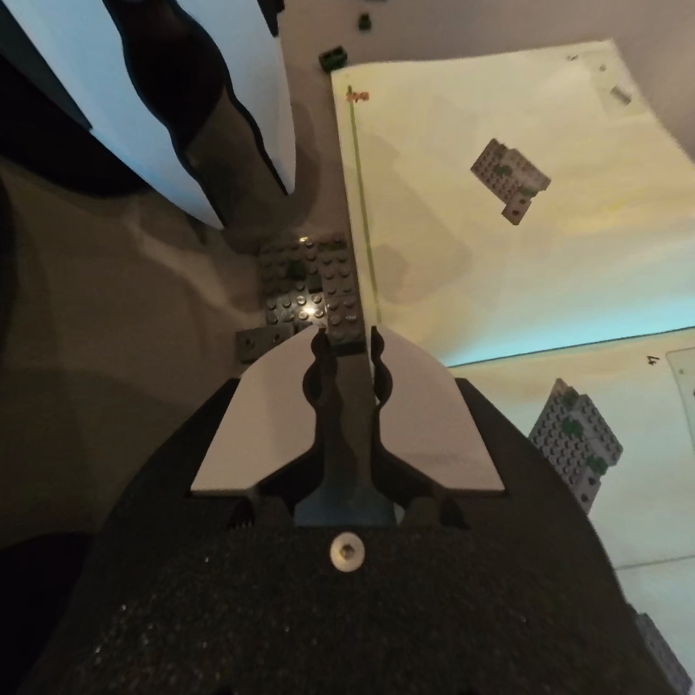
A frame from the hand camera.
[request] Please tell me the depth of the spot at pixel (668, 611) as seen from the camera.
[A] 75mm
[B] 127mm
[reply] B
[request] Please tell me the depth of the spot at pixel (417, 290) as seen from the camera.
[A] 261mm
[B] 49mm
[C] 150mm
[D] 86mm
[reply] C
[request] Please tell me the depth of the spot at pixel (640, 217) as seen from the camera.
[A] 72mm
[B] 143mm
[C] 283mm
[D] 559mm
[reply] B
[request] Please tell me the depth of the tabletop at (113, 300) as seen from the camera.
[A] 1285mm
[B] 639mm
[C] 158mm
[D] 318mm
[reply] C
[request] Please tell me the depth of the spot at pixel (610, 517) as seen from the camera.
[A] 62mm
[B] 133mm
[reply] B
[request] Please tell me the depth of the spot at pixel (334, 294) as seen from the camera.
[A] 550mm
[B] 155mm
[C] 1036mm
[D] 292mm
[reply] B
